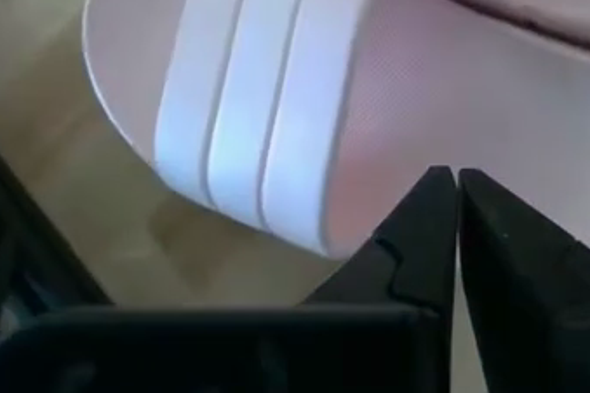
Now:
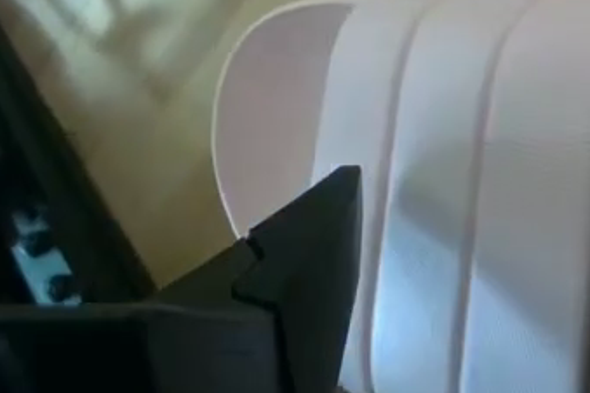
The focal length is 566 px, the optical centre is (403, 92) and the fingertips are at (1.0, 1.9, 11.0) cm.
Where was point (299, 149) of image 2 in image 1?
[160, 46]
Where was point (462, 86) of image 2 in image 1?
[281, 6]
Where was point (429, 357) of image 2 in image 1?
[246, 164]
